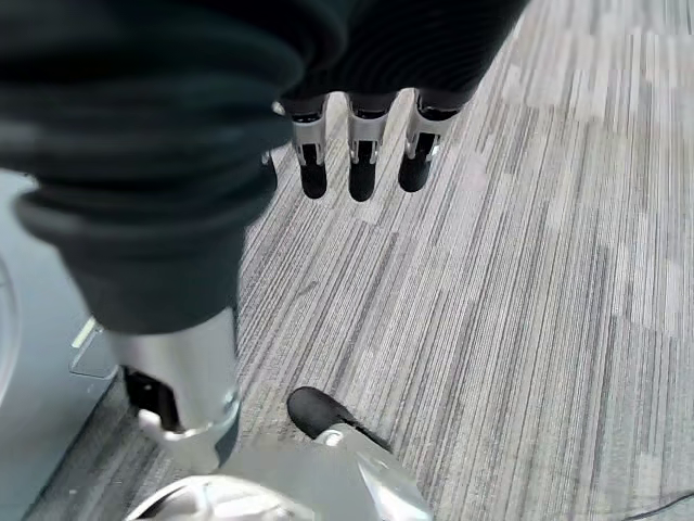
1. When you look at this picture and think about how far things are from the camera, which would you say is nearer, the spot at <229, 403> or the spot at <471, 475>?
The spot at <229, 403>, it seems.
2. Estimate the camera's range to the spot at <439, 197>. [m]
Its depth is about 0.703 metres.
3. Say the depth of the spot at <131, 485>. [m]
Roughly 0.516 metres.
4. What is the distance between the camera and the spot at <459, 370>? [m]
It's roughly 0.578 metres from the lens.
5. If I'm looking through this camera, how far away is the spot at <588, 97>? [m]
The depth is 0.803 metres.
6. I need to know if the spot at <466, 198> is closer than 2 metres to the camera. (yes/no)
yes
